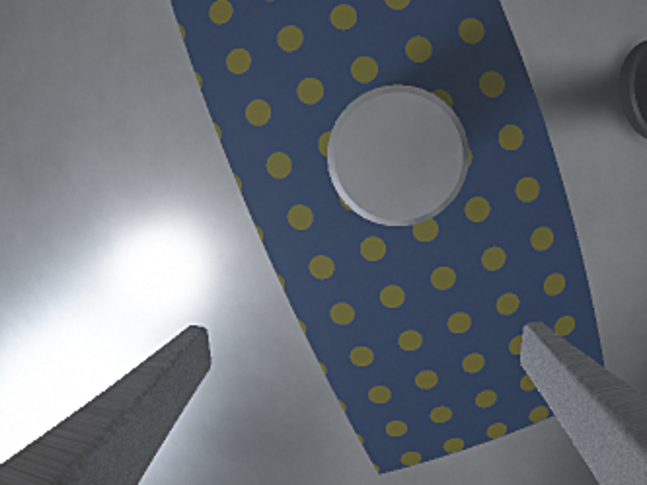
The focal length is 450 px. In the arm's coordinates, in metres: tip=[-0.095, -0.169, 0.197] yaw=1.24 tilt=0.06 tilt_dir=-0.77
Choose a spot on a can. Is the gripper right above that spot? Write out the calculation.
Can: at (398, 154)
Spot straight below the gripper: (371, 210)
Gap right in the picture ≈ 0.016 m
Gap up in the picture ≈ 0.052 m
Picture right, in the arm's axes = (cos(yaw), sin(yaw)) = (cos(1.24), sin(1.24)) = (0.325, 0.946)
Picture up, in the arm's axes = (-sin(yaw), cos(yaw)) = (-0.946, 0.325)
Move = gap right × picture right + gap up × picture up = 0.016 × (0.325, 0.946) + 0.052 × (-0.946, 0.325) = (-0.044, 0.032) m
Target = tip + move = (-0.095, -0.169) + (-0.044, 0.032) = (-0.139, -0.137) m
Distance to move = √((-0.044)² + 0.032²) = 0.054 m
Lined up (within 0.02 m)? 0.054 ≥ 0.02, so no
